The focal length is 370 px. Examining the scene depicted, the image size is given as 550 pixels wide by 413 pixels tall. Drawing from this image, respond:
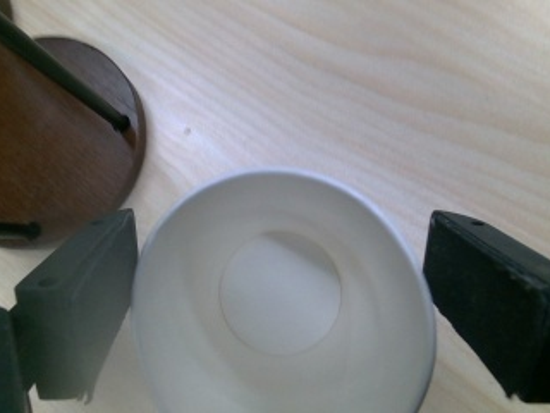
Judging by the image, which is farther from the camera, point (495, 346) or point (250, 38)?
point (250, 38)

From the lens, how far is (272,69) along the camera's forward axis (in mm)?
183

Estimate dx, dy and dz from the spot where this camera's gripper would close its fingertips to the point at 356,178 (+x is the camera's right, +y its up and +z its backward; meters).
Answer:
(0.037, 0.019, -0.061)

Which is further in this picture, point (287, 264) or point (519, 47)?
point (519, 47)

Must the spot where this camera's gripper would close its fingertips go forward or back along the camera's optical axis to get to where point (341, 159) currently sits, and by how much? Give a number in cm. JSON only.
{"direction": "forward", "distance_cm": 6.2}

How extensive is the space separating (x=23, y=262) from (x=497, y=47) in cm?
24.7

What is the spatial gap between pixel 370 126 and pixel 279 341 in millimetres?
104

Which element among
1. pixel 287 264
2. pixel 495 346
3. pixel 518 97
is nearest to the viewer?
pixel 495 346

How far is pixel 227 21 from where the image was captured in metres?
0.187

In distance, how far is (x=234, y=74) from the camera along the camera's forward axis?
183mm

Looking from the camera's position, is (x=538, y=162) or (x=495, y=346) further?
(x=538, y=162)

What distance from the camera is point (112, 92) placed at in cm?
17.1

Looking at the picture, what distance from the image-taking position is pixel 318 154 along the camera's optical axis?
0.176 metres

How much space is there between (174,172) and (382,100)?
0.341 feet

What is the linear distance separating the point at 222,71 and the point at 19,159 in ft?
0.348

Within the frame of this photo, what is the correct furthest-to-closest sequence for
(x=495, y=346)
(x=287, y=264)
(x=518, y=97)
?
(x=518, y=97), (x=287, y=264), (x=495, y=346)

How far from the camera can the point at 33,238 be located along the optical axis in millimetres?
161

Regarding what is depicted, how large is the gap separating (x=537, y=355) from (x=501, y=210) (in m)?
0.118

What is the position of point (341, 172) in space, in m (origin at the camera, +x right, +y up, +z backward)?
(0.030, 0.015, -0.174)

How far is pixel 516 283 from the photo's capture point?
0.070 metres

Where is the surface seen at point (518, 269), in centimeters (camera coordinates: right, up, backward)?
(4.4, -1.1, -7.1)

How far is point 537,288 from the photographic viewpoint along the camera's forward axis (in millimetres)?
66

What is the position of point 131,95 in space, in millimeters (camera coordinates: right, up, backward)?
(-67, 52, -170)

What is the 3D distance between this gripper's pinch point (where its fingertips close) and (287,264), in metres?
0.047

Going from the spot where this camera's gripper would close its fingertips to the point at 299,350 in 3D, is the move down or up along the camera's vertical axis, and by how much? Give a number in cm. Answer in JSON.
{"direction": "down", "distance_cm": 5.0}

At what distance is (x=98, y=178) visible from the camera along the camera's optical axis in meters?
0.165

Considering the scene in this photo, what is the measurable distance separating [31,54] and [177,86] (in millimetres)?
84
